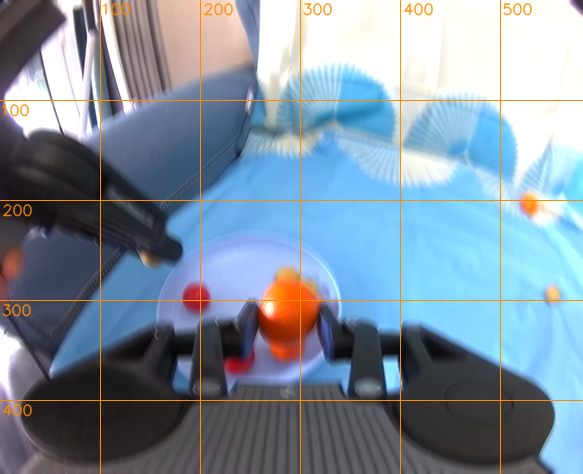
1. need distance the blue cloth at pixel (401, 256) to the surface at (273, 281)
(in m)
Roughly 0.169 m.
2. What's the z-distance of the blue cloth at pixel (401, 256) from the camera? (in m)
The camera is 0.338 m from the blue cloth at pixel (401, 256).
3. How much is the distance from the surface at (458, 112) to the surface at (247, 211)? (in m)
That's roughly 0.455 m.
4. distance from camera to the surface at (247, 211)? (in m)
Somewhere near 0.403 m.
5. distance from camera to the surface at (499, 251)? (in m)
About 0.325 m from the camera.
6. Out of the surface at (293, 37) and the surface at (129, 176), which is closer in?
Going with the surface at (129, 176).
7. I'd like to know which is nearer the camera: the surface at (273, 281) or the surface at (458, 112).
The surface at (273, 281) is nearer.
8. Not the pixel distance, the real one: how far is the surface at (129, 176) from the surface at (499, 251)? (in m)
Somewhere around 0.540 m.
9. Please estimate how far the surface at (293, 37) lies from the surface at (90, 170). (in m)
It comes to 0.557 m.
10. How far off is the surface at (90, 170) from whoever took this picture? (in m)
Depth: 0.077 m.
